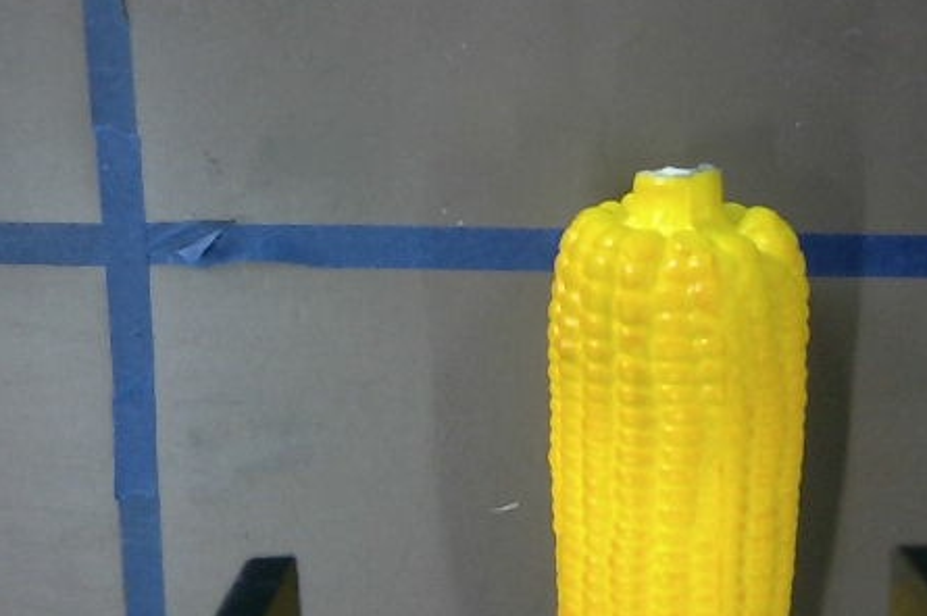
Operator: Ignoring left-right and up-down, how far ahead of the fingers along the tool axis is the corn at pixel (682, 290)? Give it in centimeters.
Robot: 1.8 centimeters or so.
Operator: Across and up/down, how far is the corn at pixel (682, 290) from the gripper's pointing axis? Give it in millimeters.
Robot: Shift 18 millimeters right and 45 millimeters up.
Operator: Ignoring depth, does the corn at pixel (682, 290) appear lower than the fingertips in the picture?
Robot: No.
